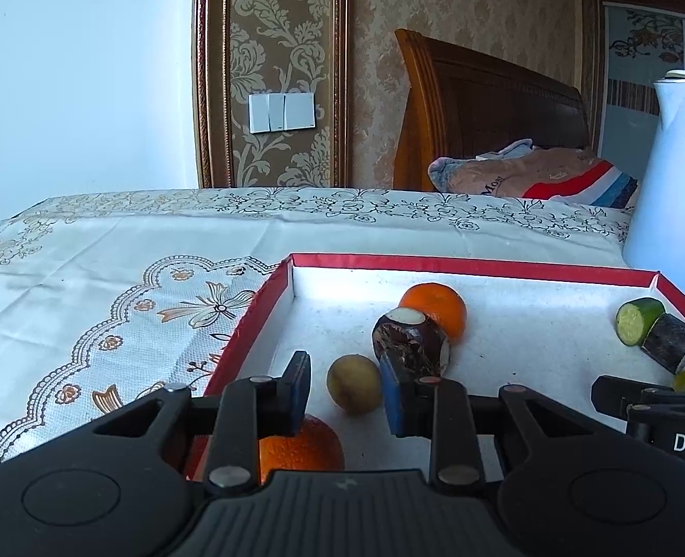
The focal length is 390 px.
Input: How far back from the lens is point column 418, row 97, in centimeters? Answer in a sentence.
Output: In camera coordinates, point column 418, row 97 has a depth of 105.3 cm.
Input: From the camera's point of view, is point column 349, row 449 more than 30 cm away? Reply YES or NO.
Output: NO
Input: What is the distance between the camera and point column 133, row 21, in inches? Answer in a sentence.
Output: From the viewpoint of this photo, point column 133, row 21 is 23.2 in away.
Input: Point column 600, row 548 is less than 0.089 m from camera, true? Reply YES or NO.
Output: YES
